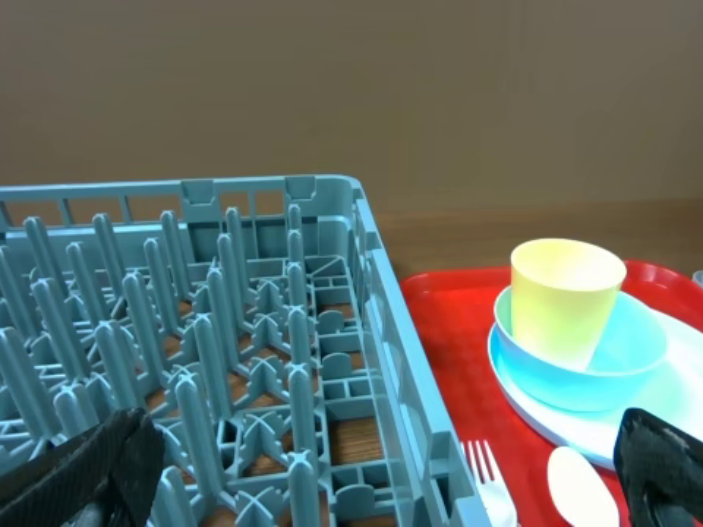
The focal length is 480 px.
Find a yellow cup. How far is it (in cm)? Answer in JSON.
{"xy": [568, 273], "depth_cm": 33.5}
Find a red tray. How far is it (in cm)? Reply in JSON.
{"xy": [448, 294], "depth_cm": 45.5}
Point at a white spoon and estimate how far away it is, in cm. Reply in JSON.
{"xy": [582, 496], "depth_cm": 26.5}
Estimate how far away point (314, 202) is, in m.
0.465
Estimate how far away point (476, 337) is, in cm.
39.9
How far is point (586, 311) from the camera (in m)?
0.310
